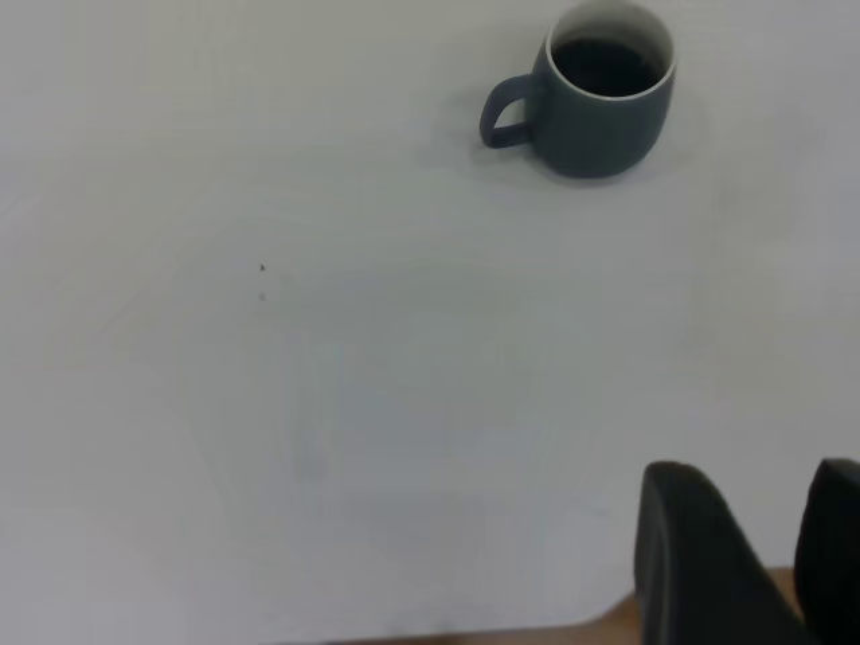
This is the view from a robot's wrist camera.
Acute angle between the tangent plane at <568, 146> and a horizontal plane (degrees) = 86
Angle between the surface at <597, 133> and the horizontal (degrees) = 84
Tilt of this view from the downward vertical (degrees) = 22
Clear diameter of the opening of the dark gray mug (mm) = 75
